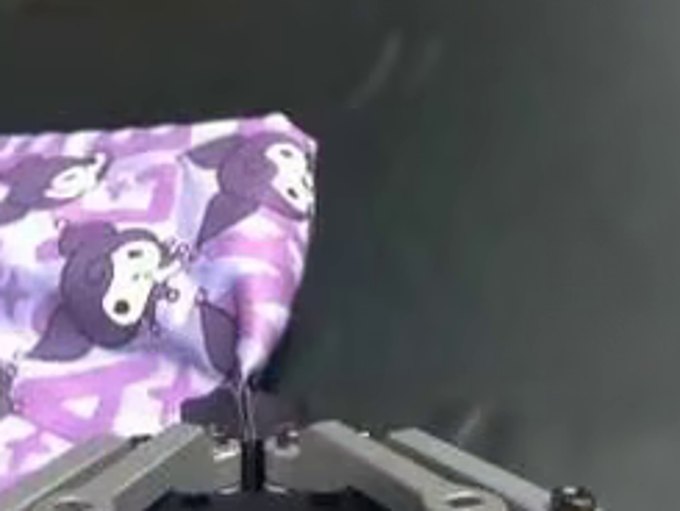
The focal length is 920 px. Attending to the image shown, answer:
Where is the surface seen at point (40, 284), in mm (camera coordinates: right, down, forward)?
(-86, 9, 254)

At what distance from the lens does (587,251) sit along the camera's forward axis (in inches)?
10.85

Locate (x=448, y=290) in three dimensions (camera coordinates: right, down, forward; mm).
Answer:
(30, 10, 275)

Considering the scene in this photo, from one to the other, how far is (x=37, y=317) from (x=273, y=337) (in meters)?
0.068

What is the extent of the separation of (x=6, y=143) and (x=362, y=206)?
133 mm

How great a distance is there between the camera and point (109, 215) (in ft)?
0.884

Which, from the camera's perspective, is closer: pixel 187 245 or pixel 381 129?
pixel 187 245

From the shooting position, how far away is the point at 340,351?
26.7 cm

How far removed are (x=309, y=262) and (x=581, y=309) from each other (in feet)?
0.267

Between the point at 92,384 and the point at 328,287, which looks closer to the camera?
the point at 92,384

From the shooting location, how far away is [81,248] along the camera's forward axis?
10.10 inches

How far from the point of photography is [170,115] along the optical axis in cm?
36.2

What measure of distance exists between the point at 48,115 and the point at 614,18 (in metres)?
0.229

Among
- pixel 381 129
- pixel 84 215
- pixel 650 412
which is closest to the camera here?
pixel 650 412

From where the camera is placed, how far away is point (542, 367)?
0.251 metres

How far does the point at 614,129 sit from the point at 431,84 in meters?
0.068

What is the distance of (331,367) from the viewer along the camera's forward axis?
0.866 ft

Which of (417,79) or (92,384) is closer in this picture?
(92,384)

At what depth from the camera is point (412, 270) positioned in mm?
283

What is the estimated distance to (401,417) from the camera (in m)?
0.249

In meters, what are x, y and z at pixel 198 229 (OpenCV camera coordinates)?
(-0.041, -0.008, 0.261)

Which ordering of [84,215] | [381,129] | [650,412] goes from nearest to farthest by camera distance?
1. [650,412]
2. [84,215]
3. [381,129]

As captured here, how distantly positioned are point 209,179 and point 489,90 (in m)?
0.114
